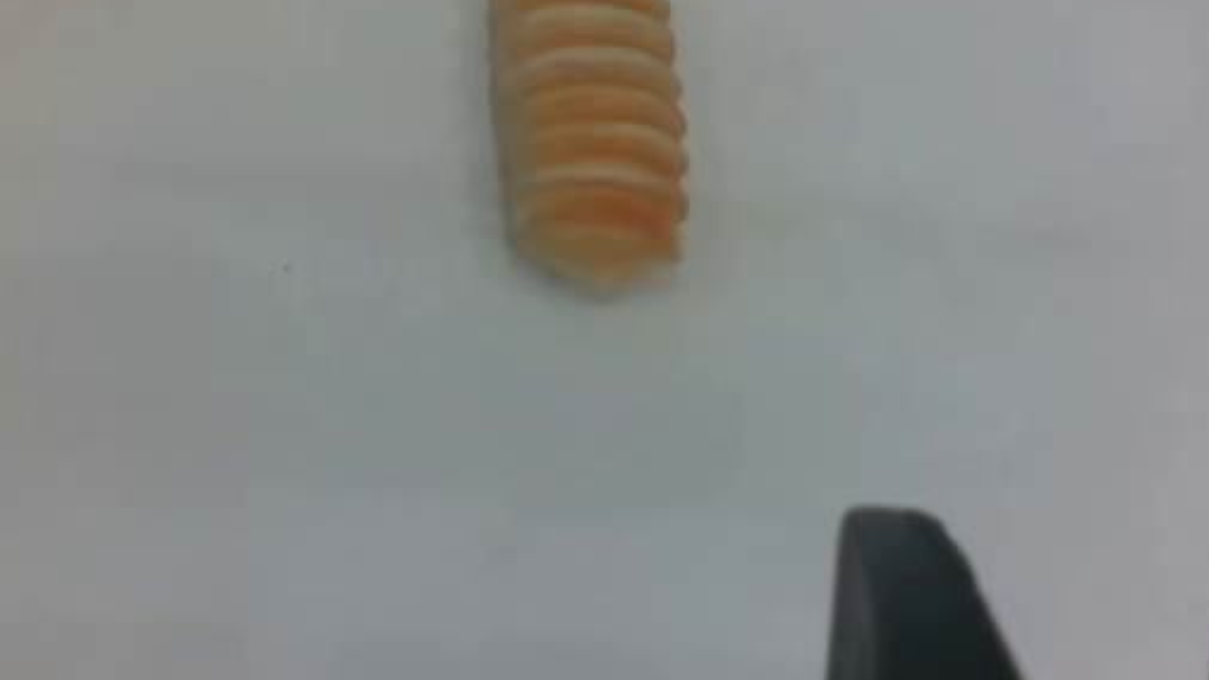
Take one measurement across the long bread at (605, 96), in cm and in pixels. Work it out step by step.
Physical size ≈ 6.1 cm
Edge pixels: (494, 110), (680, 88)
Apparent size = sqrt((680 - 494)^2 + (110 - 88)^2) = 187 px
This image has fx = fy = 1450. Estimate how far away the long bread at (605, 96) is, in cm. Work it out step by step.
Distance from the camera = focal length * physical size / apparent size = 1450 * 6.1 / 187 = 47.3 cm
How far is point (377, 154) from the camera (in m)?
0.496
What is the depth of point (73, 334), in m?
0.456
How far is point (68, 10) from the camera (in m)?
0.519
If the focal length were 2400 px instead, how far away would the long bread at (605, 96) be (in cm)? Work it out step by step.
Distance from the camera = focal length * physical size / apparent size = 2400 * 6.1 / 187 = 78.3 cm
